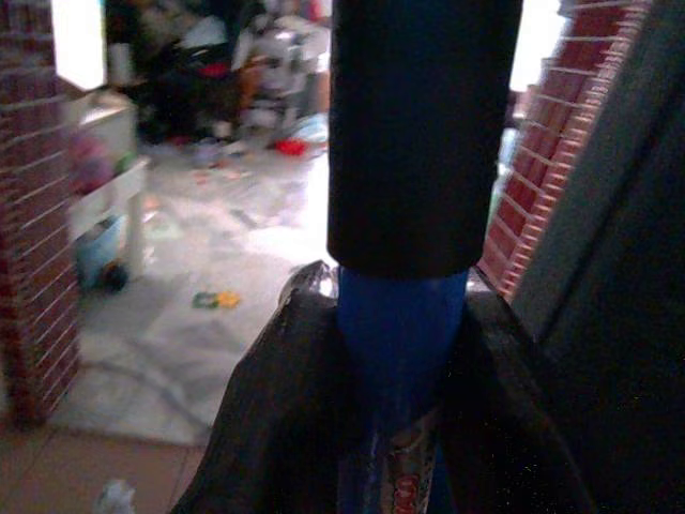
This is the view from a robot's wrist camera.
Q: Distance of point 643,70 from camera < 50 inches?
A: yes
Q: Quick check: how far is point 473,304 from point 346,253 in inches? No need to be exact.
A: approximately 1 inch
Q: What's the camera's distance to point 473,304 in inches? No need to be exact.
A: approximately 3 inches
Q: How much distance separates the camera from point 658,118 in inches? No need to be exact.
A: approximately 27 inches
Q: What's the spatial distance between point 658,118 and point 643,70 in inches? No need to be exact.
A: approximately 3 inches
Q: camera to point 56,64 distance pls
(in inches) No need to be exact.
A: approximately 30 inches
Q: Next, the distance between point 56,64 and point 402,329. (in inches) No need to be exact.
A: approximately 37 inches
